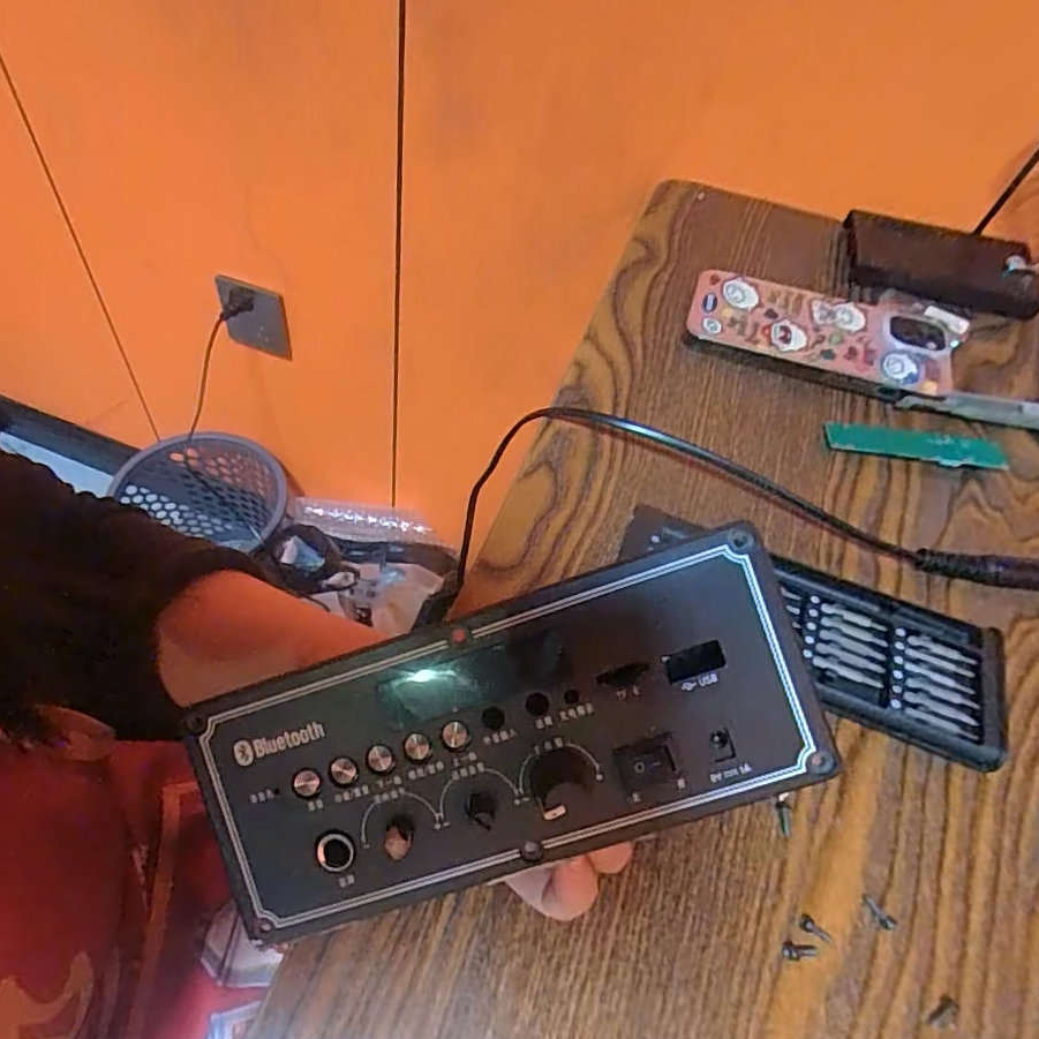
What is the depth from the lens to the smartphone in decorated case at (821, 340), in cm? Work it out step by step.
Edge pixels: (688, 308), (952, 359)
True size across the view ~ 15.8 cm
Size in the image = sqrt((952 - 688)**2 + (359 - 308)**2) = 269 px
Focal length ~ 650 px
Distance = focal length * true size / size in the image = 650 * 15.8 / 269 = 38.2 cm
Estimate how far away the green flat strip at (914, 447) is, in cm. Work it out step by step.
Edge pixels: (824, 436), (1006, 457)
True size across the view ~ 9.6 cm
Size in the image = sqrt((1006 - 824)**2 + (457 - 436)**2) = 183 px
Distance = focal length * true size / size in the image = 650 * 9.6 / 183 = 34.1 cm
